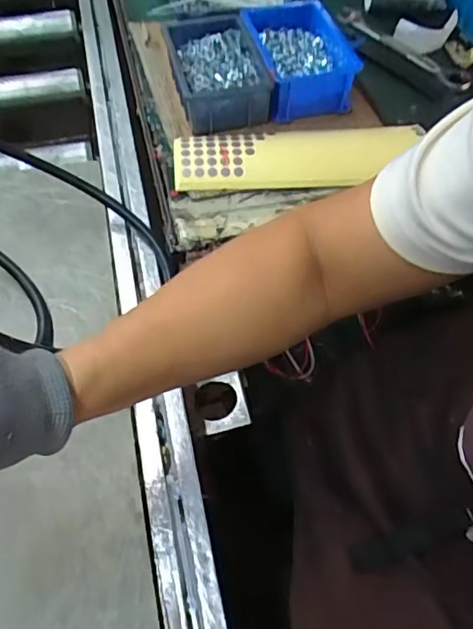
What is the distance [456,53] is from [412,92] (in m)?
0.121

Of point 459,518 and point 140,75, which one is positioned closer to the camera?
point 459,518

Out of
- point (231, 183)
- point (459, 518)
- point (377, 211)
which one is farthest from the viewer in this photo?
point (231, 183)

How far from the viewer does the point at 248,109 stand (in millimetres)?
594

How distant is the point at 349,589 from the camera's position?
0.521 meters

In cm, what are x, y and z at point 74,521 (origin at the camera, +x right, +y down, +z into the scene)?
(-11.7, 15.0, 39.4)

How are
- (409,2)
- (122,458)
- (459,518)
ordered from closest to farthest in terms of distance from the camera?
1. (122,458)
2. (459,518)
3. (409,2)

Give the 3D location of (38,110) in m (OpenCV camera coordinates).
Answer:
(-0.266, -0.273, 0.738)

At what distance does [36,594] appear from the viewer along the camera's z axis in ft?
1.199

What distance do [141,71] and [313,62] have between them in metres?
0.204

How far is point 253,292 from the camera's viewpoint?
13.20 inches

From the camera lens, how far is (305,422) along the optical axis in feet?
2.181

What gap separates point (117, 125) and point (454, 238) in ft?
1.555

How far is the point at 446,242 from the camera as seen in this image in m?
0.293

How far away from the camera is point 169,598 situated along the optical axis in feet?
1.195

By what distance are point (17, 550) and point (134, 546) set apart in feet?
0.271

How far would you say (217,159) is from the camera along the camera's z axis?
55.7 cm

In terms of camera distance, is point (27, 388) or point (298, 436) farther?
point (298, 436)

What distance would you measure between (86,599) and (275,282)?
244mm

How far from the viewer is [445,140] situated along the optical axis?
0.960ft

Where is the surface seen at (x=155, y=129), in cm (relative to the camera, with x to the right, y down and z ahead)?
(-8.9, -20.3, 60.5)

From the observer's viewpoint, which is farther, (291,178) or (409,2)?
(409,2)

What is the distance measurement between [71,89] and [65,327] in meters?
0.390
